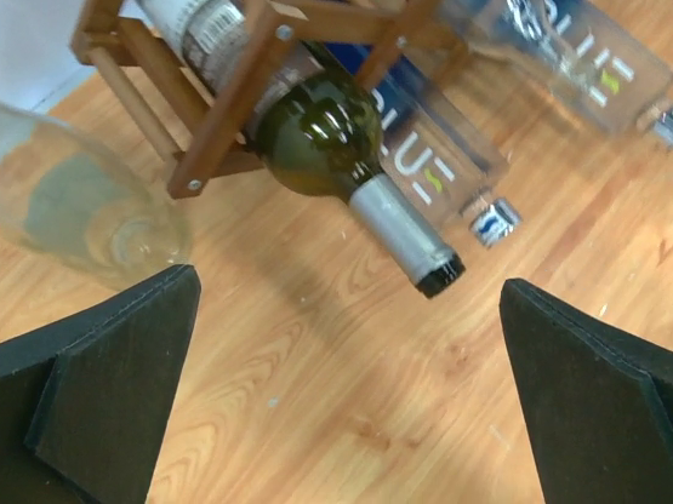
Question: Suppose a robot drags the wine bottle at (50, 185) a little to the left. Relative to the image, is that away from the centre or toward the centre?
[1] toward the centre
[2] away from the centre
Answer: 2

Question: Sliding the wine bottle at (50, 185) straight sideways out of the frame, which way is the shorter trip, right or left?
[1] left
[2] right
Answer: 1

